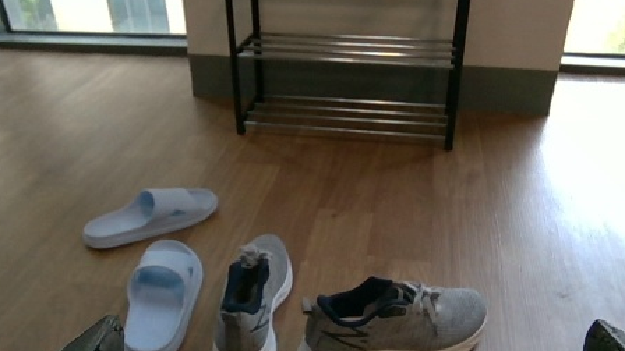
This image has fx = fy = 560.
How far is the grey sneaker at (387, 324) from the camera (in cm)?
77.3
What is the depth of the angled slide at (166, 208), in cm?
96.5
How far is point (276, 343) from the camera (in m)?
0.777
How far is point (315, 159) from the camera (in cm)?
122.8
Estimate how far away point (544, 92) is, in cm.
139.0
